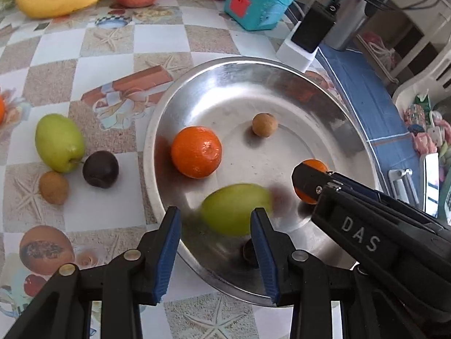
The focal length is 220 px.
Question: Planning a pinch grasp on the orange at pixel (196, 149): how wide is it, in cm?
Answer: The width across the orange at pixel (196, 149) works out to 3.8 cm.

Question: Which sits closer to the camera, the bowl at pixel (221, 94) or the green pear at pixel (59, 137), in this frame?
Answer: Of the bowl at pixel (221, 94) and the green pear at pixel (59, 137), the camera is closer to the green pear.

